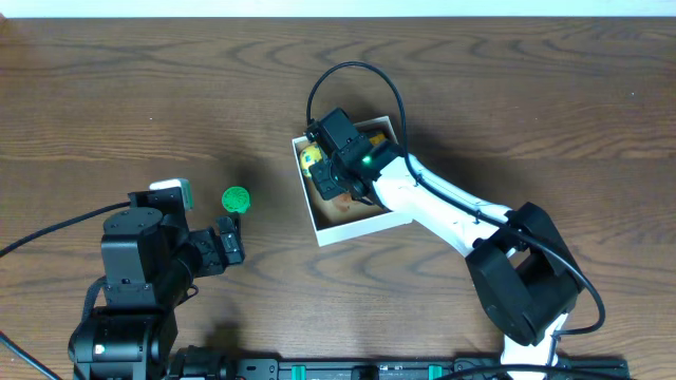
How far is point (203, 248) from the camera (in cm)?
59.5
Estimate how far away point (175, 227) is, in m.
0.609
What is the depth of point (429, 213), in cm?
54.8
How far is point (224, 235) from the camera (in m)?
0.608
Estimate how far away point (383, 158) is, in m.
0.628
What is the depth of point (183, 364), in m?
0.687
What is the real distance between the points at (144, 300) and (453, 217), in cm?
33.0
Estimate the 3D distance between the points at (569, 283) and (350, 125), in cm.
34.3
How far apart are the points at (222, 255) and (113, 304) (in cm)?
15.7
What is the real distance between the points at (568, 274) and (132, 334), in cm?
43.0
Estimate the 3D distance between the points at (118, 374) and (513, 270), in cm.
37.9
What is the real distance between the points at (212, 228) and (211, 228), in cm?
0.2
